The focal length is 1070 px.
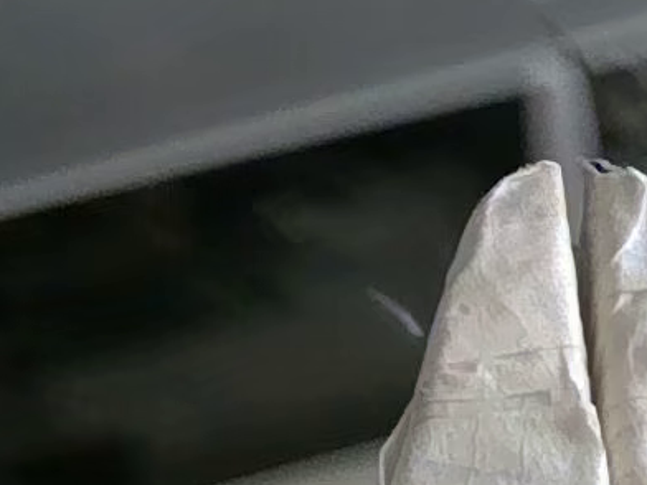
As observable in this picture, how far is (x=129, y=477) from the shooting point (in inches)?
27.56

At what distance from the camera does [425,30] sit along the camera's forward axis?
0.565m

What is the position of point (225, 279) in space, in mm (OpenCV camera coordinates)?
(-52, 21, 605)

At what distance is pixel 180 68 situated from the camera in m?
0.611

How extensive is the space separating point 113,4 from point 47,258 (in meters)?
0.200

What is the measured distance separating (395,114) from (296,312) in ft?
0.469

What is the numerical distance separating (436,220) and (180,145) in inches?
5.60

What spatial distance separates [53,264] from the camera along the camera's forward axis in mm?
591

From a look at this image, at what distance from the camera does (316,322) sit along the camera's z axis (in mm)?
629

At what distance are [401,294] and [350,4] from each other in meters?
0.168

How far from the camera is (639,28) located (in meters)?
0.522

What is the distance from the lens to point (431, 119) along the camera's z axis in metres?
0.549

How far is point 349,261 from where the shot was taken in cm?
60.2

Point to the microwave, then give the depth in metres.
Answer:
[299,157], 0.557 metres

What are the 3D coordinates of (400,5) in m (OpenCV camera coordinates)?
(0.044, -0.131, 0.593)
